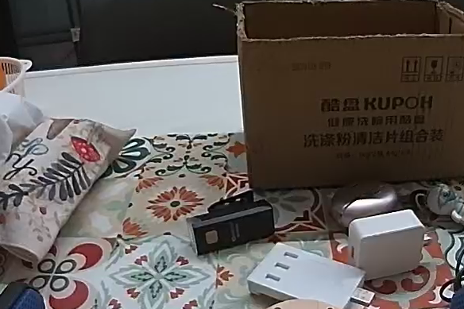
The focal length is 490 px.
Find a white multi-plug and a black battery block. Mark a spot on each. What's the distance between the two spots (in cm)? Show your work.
White multi-plug: at (307, 281), depth ≈ 33.6 cm
Black battery block: at (233, 228), depth ≈ 39.4 cm
Gap across the image ≈ 6.1 cm
Depth gap = 39.4 - 33.6 = 5.8 cm
Straight-line distance = √(gap across the image² + depth gap²) = √(6.1² + 5.8²) = 8.4 cm
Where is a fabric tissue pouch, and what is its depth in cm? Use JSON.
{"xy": [23, 180], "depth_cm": 39.4}
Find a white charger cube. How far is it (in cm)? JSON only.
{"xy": [386, 241], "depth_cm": 33.7}
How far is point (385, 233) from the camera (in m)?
0.334
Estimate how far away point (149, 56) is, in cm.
90.0
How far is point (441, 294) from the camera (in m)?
0.331
